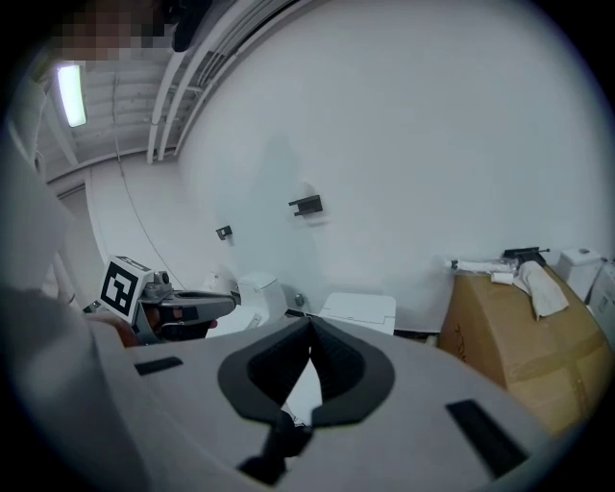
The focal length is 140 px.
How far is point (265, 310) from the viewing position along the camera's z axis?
102.9 cm

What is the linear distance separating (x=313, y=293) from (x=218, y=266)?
157.7 centimetres

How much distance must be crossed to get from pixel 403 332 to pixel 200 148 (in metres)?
2.681

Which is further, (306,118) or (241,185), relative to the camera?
(241,185)

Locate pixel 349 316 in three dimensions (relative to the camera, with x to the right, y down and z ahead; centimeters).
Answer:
(20.5, 36.4, 70.8)

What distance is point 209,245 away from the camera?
6.126 feet

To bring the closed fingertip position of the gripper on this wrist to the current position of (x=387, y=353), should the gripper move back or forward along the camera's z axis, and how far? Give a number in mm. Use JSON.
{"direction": "back", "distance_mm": 49}

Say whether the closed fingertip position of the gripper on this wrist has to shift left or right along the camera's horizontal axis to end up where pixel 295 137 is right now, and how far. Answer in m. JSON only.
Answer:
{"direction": "left", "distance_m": 0.080}

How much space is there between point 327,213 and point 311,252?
0.301 m

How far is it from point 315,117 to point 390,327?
3.707 ft

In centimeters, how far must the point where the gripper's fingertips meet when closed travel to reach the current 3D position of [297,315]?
148.5

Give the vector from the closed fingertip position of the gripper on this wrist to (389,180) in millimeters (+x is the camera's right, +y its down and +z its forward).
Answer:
(388, -376, 505)

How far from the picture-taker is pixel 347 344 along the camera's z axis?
6.8 centimetres

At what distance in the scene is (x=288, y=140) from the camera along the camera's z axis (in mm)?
769

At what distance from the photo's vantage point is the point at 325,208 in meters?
0.838

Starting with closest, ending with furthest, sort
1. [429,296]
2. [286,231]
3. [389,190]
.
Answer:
[389,190] < [429,296] < [286,231]

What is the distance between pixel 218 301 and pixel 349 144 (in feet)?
2.669

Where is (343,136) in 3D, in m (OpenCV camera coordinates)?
(0.169, -0.562, 0.625)

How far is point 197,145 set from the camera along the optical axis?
4.136 feet

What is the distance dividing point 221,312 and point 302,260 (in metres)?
0.924

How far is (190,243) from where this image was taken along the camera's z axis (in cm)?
200.1

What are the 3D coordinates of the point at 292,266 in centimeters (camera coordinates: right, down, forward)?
(-14.3, 15.7, 116.9)

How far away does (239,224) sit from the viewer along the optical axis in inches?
51.93

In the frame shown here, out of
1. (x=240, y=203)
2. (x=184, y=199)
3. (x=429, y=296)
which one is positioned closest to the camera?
(x=429, y=296)

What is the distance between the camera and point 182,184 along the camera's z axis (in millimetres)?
1795

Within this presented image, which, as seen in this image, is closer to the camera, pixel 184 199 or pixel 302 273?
pixel 302 273
